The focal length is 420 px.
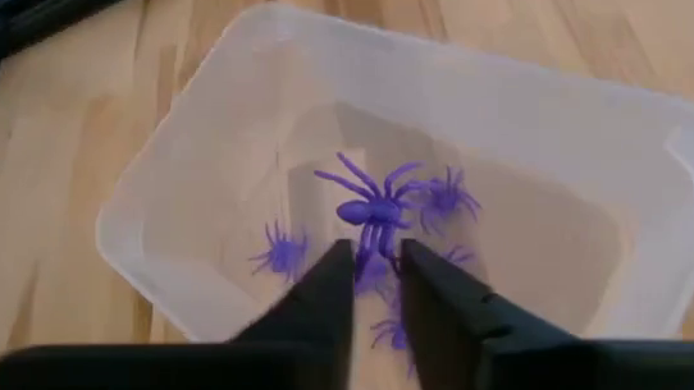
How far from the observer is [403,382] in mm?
167

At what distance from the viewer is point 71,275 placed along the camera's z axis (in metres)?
0.258

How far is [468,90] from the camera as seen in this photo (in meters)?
0.199

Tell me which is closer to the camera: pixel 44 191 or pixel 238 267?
pixel 238 267

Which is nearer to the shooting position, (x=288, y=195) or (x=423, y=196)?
(x=423, y=196)

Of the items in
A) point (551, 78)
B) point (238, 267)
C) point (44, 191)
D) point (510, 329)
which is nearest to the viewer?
point (510, 329)

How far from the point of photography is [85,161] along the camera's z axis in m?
0.293

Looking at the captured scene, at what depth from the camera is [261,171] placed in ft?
0.747

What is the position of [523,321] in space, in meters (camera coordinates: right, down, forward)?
(0.027, 0.020, 0.065)

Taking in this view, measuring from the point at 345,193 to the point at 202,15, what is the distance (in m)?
0.194

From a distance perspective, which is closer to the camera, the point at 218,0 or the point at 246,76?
the point at 246,76

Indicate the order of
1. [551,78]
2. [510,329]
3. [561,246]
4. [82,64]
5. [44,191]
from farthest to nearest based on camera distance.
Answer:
[82,64] > [44,191] > [551,78] > [561,246] > [510,329]

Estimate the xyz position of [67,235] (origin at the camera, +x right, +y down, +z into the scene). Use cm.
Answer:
(-18.6, 2.7, 27.2)

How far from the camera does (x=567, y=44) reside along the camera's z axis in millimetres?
190

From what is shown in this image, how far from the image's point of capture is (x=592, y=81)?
180mm

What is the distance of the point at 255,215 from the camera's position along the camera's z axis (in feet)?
0.723

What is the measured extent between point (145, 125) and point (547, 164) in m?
0.249

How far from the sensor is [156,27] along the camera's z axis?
31.9 cm

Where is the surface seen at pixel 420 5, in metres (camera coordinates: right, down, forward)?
(0.041, -0.106, 0.229)

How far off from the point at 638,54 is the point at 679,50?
1.4 centimetres

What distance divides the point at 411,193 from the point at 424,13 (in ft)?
0.348

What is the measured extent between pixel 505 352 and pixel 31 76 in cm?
45.8

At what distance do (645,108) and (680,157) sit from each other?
0.080 feet
